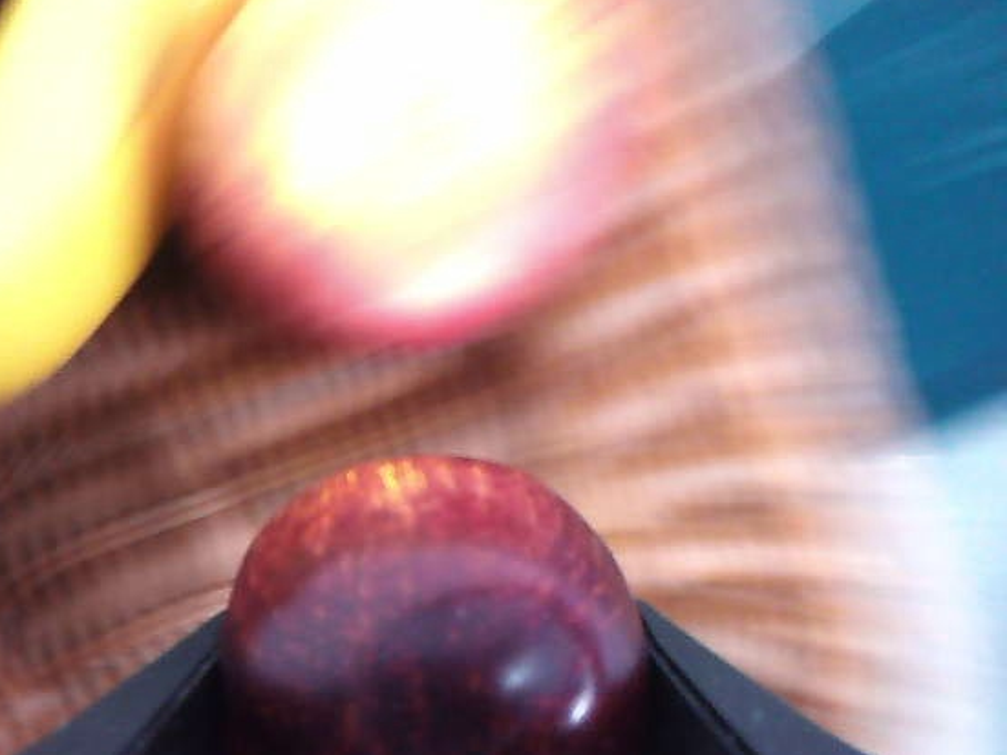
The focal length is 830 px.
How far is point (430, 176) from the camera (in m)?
0.129
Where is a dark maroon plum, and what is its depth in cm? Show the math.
Pixel: (435, 644)
Edge pixels: (223, 662), (646, 662)
Apparent span = 646 − 223 = 423 px
Physical span ≈ 5.1 cm
Depth = focal length × physical span / apparent span = 830 × 5.1 / 423 = 10.0 cm
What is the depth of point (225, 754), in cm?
10.3
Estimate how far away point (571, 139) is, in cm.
13.1
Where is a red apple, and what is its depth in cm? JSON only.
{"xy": [404, 159], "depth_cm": 12.9}
